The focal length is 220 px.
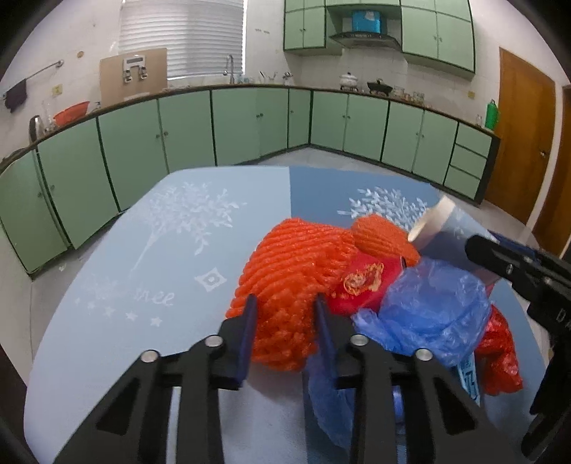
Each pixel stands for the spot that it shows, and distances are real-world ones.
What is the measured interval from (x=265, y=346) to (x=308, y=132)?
8.879ft

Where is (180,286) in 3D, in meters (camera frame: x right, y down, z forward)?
(-0.098, 0.041, 0.184)

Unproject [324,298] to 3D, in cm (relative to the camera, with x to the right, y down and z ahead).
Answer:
(2.0, 2.9, 11.0)

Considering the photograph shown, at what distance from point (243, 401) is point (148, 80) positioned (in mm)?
1850

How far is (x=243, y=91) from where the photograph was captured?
148.9 cm

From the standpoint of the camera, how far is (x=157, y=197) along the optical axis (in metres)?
0.32

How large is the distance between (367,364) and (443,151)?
2.27 metres

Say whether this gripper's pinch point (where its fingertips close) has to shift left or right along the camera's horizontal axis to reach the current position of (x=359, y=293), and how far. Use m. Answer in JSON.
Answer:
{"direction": "right", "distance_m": 0.046}

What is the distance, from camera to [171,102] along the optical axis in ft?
3.65

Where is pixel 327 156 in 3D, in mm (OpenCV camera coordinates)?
(444, -934, 2225)

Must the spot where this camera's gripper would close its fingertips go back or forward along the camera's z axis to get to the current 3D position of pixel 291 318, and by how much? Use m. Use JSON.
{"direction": "back", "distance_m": 0.028}

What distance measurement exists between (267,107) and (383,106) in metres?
1.15

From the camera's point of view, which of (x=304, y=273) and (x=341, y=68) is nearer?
(x=304, y=273)

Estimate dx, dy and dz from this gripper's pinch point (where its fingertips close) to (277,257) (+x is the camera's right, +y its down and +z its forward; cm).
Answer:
(-0.6, -2.6, 0.4)

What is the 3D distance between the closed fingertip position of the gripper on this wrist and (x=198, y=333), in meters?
0.08

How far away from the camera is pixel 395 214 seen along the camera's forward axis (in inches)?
11.74

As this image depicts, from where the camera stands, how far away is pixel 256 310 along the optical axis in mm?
103

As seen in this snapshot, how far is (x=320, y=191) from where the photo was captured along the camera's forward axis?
34.4 cm

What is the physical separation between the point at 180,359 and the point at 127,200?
1.59m

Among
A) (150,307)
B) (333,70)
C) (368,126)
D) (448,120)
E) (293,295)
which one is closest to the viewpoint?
(293,295)

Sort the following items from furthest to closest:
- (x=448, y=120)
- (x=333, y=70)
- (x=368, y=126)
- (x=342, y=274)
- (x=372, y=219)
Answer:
(x=333, y=70) > (x=368, y=126) > (x=448, y=120) > (x=372, y=219) > (x=342, y=274)

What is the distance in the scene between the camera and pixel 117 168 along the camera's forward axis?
1045 millimetres

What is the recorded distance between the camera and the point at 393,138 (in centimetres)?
183.2

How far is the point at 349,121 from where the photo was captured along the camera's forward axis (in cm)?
205.2

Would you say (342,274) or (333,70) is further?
(333,70)

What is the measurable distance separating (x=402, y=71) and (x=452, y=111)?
735mm
